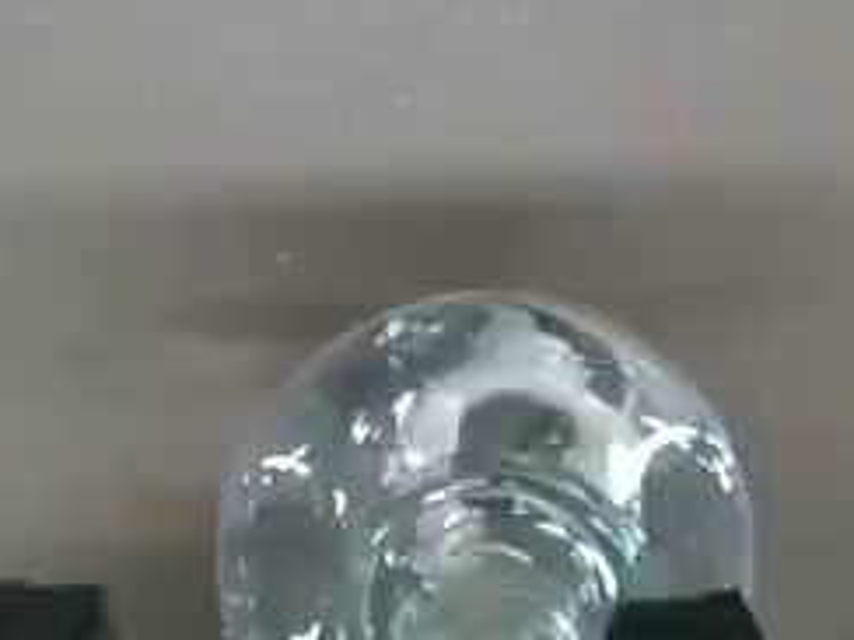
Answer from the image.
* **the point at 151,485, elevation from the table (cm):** 0.0
